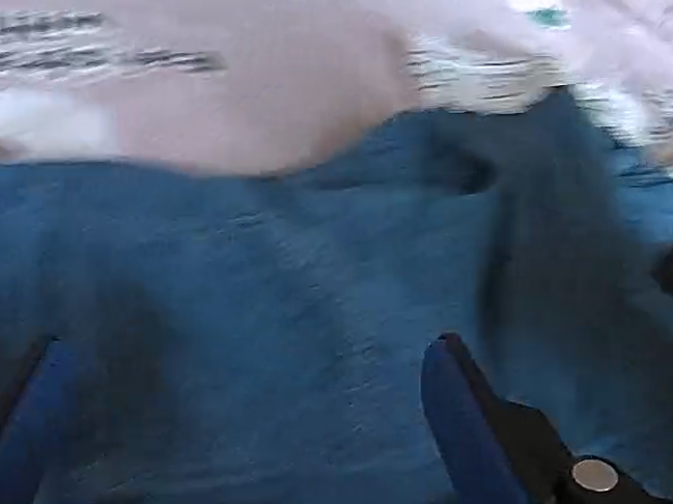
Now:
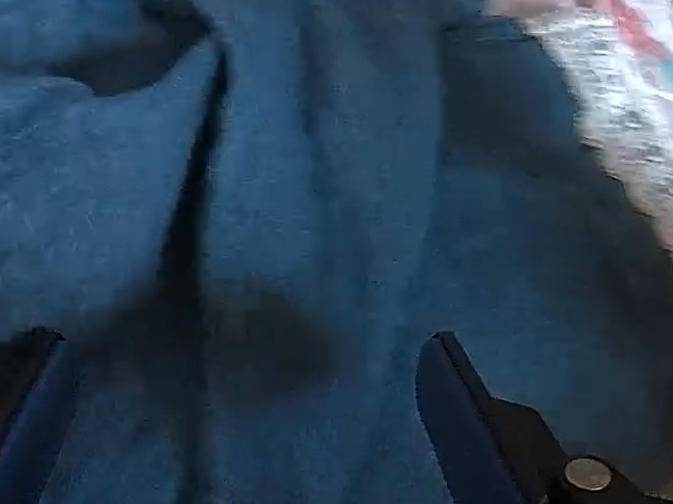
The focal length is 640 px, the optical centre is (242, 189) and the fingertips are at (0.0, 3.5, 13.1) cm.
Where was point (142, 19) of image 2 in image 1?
[459, 162]
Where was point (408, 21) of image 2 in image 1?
[594, 170]
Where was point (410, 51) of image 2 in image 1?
[595, 189]
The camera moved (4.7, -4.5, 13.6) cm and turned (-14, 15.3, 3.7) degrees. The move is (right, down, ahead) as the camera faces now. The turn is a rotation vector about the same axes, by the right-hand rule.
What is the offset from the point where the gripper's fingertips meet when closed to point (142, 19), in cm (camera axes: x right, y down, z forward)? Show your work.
Match in image 1: (459, 162)
Lens distortion: too large to triangulate
Depth ≈ 17.5 cm
Right of the camera ≈ -2.8 cm
Down from the camera ≈ -4.8 cm
From the fingertips = (right, down, depth) - fingertips = (-2.8, -4.8, 17.5) - (0.0, 3.5, 13.1) = (-2.8, -8.3, 4.4) cm
Between the fingers? no
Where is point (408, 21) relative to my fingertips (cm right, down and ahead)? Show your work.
Match in image 1: (594, 170)
Lens distortion: too large to triangulate
Depth ≈ 21.0 cm
Right of the camera ≈ 5.7 cm
Down from the camera ≈ -5.8 cm
From the fingertips = (right, down, depth) - fingertips = (5.7, -5.8, 21.0) - (0.0, 3.5, 13.1) = (5.7, -9.3, 7.9) cm
Between the fingers? no
